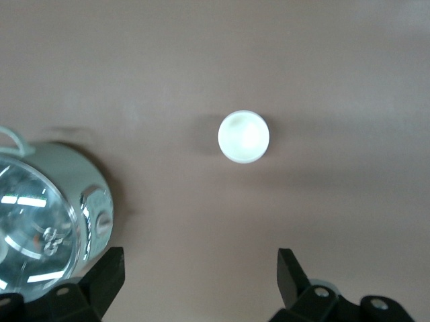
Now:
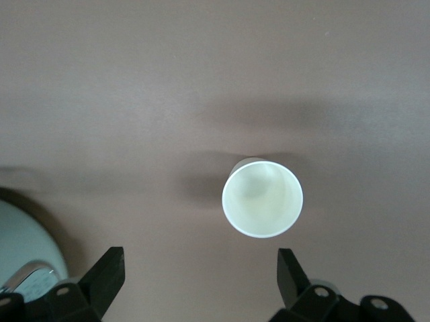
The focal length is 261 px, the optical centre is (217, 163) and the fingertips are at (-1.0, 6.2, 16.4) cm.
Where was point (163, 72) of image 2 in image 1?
[179, 61]
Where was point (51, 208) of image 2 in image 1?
[101, 157]
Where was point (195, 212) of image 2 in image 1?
[203, 158]
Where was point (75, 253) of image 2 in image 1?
[118, 191]
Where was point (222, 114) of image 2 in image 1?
[220, 89]
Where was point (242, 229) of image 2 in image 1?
[234, 155]
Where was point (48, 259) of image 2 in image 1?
[102, 187]
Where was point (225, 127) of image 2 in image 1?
[222, 98]
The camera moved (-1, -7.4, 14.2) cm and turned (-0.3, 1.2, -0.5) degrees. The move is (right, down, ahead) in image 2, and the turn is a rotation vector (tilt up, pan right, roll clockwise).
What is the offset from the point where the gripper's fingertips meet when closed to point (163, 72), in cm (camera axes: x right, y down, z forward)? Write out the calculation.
Match in image 1: (179, 61)
Lens distortion: small, but there's too little parallax to triangulate reliably
Estimated depth ~ 30.0 cm
Right of the camera = (x - centre x) * depth / focal length = (163 - 217) * 30.0 / 261 = -6.2 cm
Down from the camera = (y - centre y) * depth / focal length = (72 - 163) * 30.0 / 261 = -10.5 cm
Offset = (right, down, depth) - fingertips = (-6.2, -10.5, 30.0) - (-1.0, 6.2, 16.4) = (-5.2, -16.7, 13.6) cm
Would closing now pinch that exact spot? no
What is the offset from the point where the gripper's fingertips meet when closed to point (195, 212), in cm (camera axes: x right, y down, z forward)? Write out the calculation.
Match in image 1: (203, 158)
Lens distortion: small
Corrected for the turn = (203, 158) rotated by (0.3, -1.2, 0.5) degrees = (198, 156)
Disparity in y = 156 - 212 = -56 px
Pixels from centre = 156 - 163 = -7 px
Depth = (focal length * move down - pixels from centre * move ahead) / disparity = (261 * (-7.4) - (-7) * 14.2) / (-56) = (-1931.4 - (-99.4)) / (-56) = -1832 / (-56) = 32.7 cm
Right of the camera = (x - centre x) * depth / focal length = (195 - 217) * 32.7 / 261 = -2.8 cm
Down from the camera = (y - centre y) * depth / focal length = (212 - 163) * 32.7 / 261 = 6.1 cm
Offset = (right, down, depth) - fingertips = (-2.8, 6.1, 32.7) - (-1.0, 6.2, 16.4) = (-1.8, -0.1, 16.3) cm
Would closing now pinch that exact spot? no
